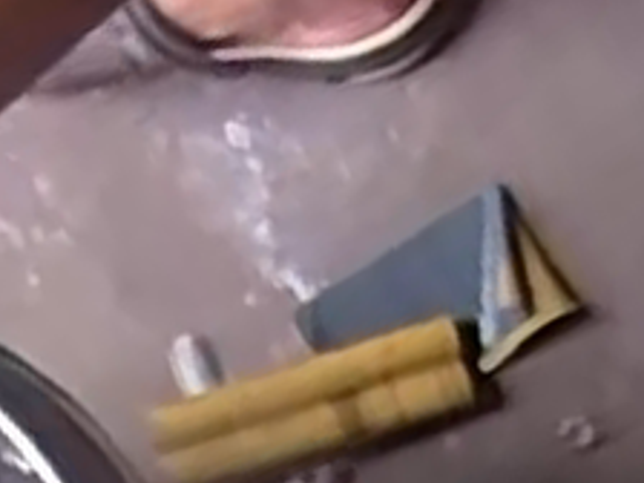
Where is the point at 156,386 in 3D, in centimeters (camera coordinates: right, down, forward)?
(-7.4, 6.6, 89.8)

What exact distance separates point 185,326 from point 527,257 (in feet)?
0.521

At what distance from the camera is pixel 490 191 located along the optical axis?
0.900 meters

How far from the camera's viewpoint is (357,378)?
86.2cm

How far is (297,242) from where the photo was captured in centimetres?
90.3

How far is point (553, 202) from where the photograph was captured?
89.9 cm

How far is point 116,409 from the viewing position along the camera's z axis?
890 mm

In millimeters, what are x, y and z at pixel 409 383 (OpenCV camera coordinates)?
(38, 62, 861)

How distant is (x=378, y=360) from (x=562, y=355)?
0.083 meters

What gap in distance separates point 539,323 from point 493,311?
2.1 cm

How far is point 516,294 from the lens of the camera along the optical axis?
0.875 m

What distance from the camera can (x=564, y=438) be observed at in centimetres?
86.4

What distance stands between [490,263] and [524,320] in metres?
0.031

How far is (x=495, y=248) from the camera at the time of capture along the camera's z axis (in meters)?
0.886

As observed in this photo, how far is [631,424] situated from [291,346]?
0.157 m

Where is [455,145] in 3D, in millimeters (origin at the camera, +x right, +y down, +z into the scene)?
(62, -45, 909)

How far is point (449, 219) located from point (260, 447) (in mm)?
137

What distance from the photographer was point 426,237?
2.939ft
